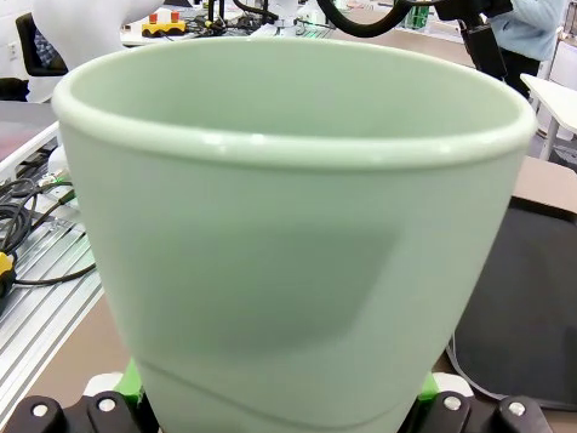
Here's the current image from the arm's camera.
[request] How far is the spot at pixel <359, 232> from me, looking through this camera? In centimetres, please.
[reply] Approximately 5.0 centimetres.
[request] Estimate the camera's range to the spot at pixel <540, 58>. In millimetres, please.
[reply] Approximately 1611 millimetres.
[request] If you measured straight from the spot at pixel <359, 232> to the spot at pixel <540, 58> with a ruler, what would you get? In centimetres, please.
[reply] Approximately 202.7 centimetres.
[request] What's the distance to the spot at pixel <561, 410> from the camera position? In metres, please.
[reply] Approximately 0.287 metres.
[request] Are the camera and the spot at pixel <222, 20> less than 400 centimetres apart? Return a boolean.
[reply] True
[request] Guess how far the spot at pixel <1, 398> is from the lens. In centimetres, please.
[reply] Approximately 38.5 centimetres.
